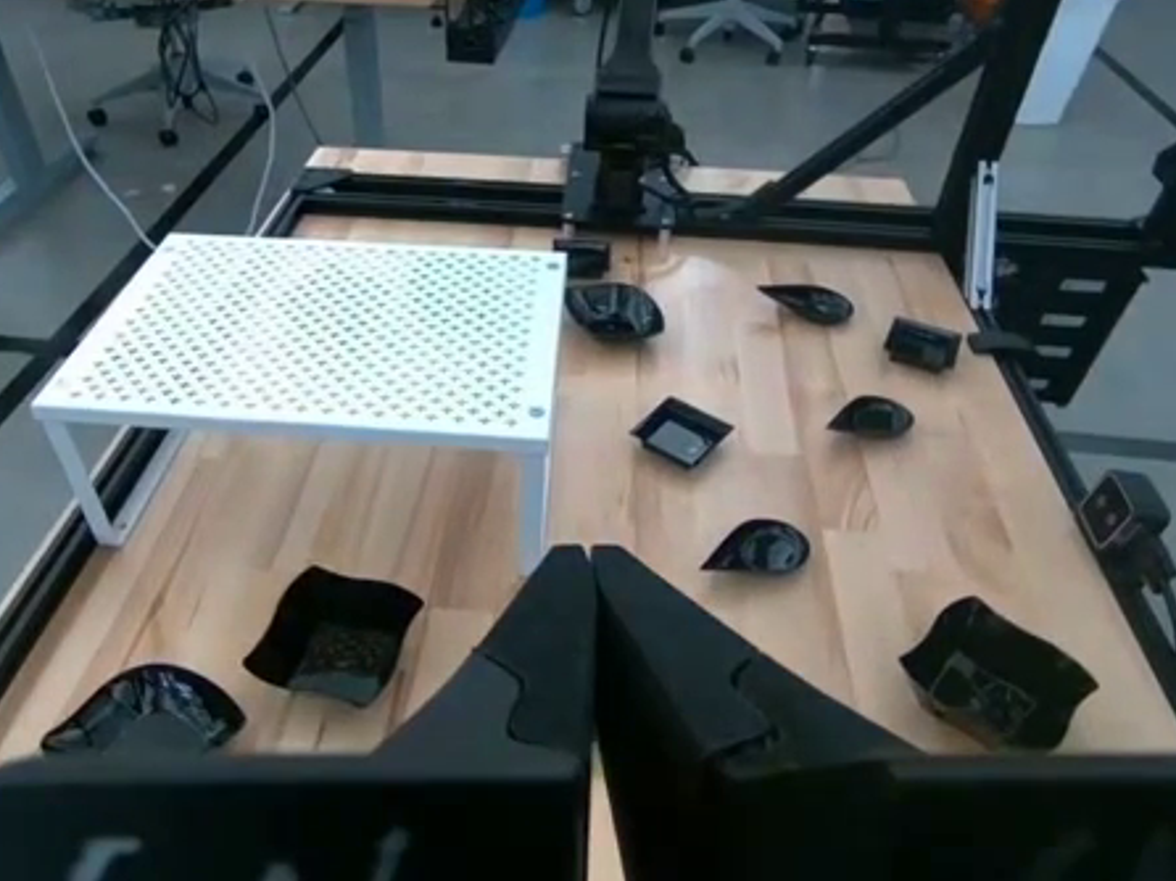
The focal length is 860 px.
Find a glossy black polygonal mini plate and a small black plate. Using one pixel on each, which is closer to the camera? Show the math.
Glossy black polygonal mini plate: at (159, 710), depth ~ 48.6 cm
Small black plate: at (681, 433), depth ~ 70.0 cm
Depths: 48.6 < 70.0
Closer to the camera: glossy black polygonal mini plate
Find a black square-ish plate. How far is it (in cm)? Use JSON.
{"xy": [998, 681], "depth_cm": 50.6}
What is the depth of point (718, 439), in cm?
69.0
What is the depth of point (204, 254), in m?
0.66
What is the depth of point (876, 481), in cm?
67.7
